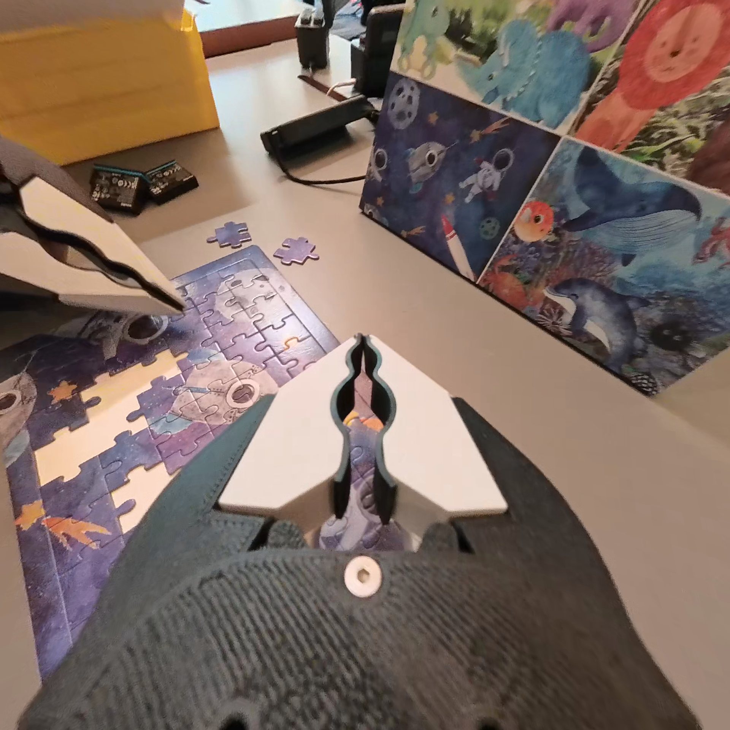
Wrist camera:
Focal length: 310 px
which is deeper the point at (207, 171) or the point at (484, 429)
point at (207, 171)
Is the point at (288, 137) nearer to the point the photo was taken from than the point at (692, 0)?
no
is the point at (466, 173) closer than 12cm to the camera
no
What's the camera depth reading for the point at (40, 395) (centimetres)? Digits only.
20.9
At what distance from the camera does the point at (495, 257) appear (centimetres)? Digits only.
24.7
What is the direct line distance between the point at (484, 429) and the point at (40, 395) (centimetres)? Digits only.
28.3
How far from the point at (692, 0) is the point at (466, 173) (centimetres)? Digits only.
12.2
